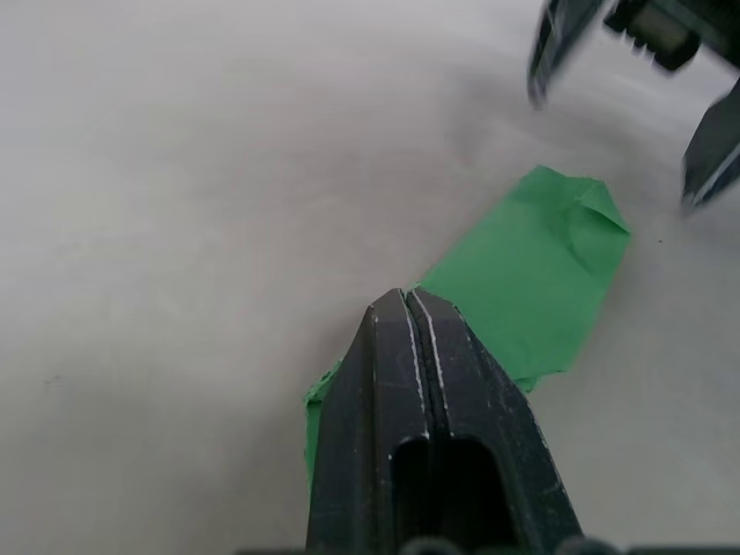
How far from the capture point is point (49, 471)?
0.075 m

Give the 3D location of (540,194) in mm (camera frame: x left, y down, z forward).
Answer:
(-55, -26, 148)

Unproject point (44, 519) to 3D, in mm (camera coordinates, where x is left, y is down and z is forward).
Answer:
(51, 38, 70)

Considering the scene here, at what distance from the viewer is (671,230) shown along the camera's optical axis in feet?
0.511

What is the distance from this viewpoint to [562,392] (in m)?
0.103

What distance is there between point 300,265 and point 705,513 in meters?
0.104

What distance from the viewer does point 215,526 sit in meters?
0.074

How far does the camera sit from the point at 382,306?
0.297ft

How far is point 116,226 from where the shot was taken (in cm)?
11.0

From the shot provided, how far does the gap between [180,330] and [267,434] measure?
0.098 feet

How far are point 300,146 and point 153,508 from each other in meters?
0.106

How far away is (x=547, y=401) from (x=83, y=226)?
0.115 meters

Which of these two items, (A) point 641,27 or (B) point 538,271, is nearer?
(B) point 538,271

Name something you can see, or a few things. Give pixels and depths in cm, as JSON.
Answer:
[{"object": "folded green paper", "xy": [532, 272], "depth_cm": 12.4}, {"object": "table", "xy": [175, 231], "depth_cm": 11.2}]

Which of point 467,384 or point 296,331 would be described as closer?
point 467,384

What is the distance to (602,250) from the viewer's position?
135mm

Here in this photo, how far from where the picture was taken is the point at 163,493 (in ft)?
0.248

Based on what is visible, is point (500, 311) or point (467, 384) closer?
point (467, 384)
